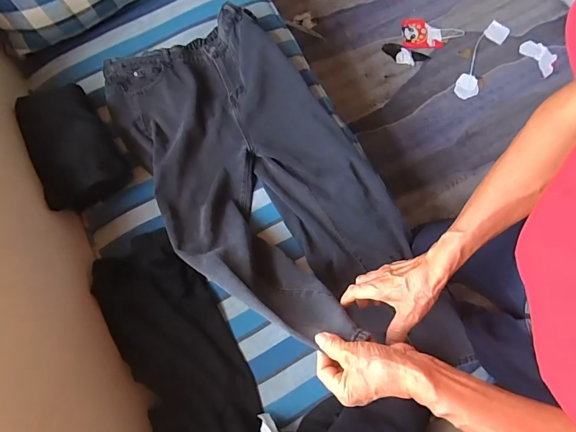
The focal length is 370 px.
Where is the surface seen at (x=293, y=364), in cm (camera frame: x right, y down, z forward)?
(1.2, 31.0, 77.2)

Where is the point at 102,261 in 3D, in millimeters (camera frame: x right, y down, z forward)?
(-381, 94, 780)

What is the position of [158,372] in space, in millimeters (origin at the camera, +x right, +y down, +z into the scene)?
(-250, 304, 731)

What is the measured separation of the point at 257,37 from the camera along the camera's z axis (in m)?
0.89

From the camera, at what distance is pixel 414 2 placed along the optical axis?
1393 millimetres

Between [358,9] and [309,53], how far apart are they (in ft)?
0.99

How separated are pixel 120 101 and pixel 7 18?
0.876ft

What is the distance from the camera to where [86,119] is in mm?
773

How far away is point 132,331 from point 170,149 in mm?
392

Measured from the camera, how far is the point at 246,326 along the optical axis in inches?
31.29

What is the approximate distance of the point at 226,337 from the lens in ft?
2.59

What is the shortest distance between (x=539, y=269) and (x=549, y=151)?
0.12 m

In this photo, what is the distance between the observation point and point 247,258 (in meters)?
0.67

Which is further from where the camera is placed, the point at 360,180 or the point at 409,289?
the point at 360,180

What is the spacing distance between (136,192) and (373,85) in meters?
0.92

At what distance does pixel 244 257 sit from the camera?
67.5cm

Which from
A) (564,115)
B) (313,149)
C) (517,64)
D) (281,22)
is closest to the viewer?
(564,115)

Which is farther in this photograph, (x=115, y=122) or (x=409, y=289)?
(x=115, y=122)

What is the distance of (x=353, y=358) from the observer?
1.264 ft

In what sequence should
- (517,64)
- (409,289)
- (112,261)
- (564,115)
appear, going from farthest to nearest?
(517,64) > (112,261) > (409,289) > (564,115)

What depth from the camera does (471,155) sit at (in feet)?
4.08

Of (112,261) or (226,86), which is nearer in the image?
(112,261)

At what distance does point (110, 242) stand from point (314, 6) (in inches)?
45.47
